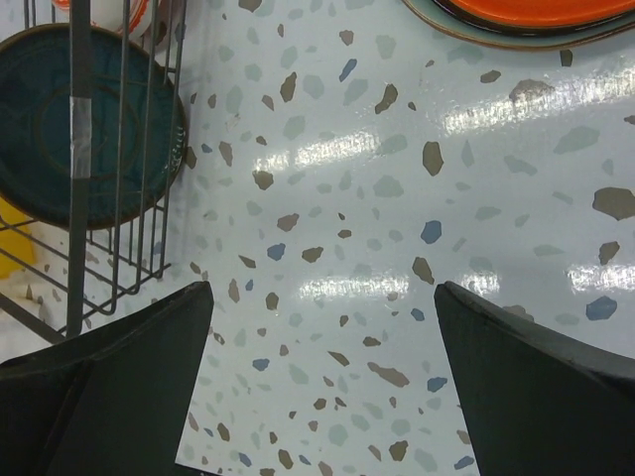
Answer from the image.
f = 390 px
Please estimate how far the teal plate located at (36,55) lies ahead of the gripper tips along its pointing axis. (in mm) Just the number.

156

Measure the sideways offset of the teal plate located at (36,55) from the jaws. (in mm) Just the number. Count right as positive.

-175

